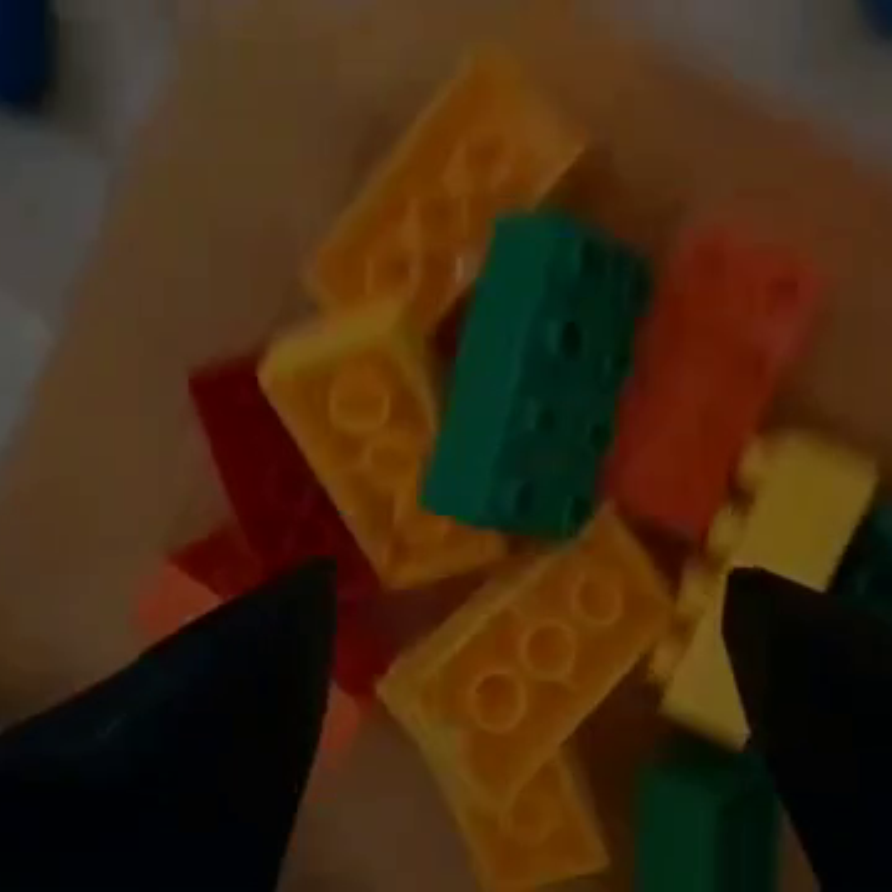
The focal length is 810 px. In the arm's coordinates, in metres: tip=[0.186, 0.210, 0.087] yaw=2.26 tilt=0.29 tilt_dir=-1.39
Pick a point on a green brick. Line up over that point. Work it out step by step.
Green brick: pixel (536, 372)
Spot straight below the gripper: (590, 476)
Gap right in the image ≈ -0.010 m
Gap up in the image ≈ 0.022 m
Image right, in the arm's axes = (cos(yaw), sin(yaw)) = (cos(2.26), sin(2.26)) = (-0.636, 0.772)
Image up, in the arm's axes = (-sin(yaw), cos(yaw)) = (-0.772, -0.636)
Move = gap right × image right + gap up × image up = -0.010 × (-0.636, 0.772) + 0.022 × (-0.772, -0.636) = (-0.011, -0.022) m
Target = tip + move = (0.186, 0.210) + (-0.011, -0.022) = (0.175, 0.188) m
Distance to move = √((-0.011)² + (-0.022)²) = 0.025 m
Lined up already (within 0.02 m)? 0.025 ≥ 0.02, so no
